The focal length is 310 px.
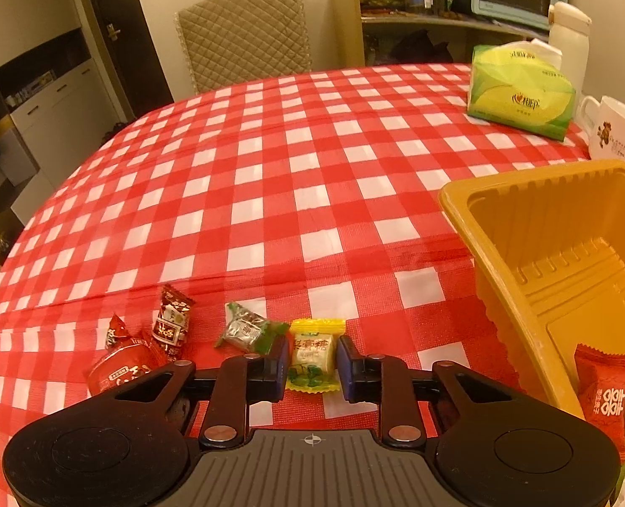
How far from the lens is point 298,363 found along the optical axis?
5.32 inches

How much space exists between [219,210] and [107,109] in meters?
3.026

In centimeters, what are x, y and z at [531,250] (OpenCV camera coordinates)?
(15.0, -0.4, 17.8)

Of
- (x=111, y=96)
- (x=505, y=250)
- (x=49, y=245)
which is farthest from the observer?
(x=111, y=96)

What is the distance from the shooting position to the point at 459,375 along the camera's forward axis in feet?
0.257

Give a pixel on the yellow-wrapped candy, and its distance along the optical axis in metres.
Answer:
[314,355], 0.135 metres

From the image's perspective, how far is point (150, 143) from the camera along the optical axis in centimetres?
40.7

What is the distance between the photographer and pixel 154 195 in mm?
305

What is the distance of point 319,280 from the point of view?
0.202 meters

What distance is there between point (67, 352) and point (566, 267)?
0.395 metres

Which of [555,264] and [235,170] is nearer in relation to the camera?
[555,264]

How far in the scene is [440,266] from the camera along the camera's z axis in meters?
0.195

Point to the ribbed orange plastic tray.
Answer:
[464, 206]

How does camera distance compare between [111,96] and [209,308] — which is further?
[111,96]

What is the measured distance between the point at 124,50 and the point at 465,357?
330.8 cm

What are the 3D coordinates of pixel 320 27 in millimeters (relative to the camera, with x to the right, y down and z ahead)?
(32, -908, 1022)

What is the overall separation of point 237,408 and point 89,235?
320 mm

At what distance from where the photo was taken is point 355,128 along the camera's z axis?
33.2 centimetres

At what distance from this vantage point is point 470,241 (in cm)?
12.7
